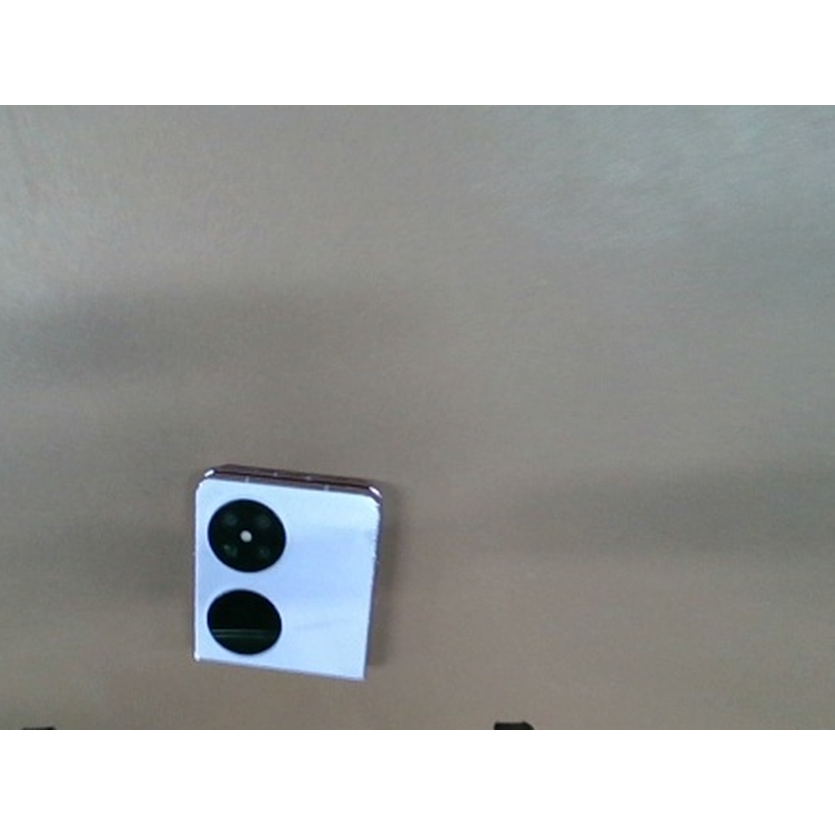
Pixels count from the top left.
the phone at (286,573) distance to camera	293 mm.
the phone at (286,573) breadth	72 mm.
